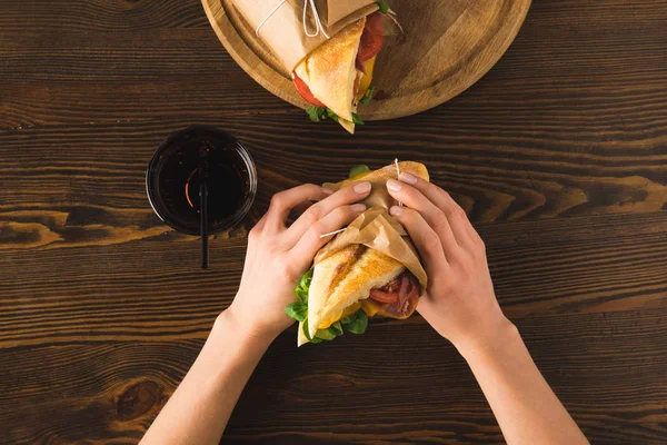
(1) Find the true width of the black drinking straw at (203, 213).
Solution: 0.006 m.
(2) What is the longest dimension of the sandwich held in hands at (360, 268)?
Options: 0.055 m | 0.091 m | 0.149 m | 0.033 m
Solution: 0.149 m
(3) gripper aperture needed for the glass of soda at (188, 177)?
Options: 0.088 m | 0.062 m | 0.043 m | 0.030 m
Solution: 0.088 m
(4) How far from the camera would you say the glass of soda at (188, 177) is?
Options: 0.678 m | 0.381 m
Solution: 0.678 m
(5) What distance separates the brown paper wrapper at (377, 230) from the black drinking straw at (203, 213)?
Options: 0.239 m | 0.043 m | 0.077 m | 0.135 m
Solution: 0.135 m
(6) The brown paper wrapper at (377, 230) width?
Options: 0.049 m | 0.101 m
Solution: 0.101 m
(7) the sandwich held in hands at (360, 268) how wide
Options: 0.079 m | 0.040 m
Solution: 0.079 m
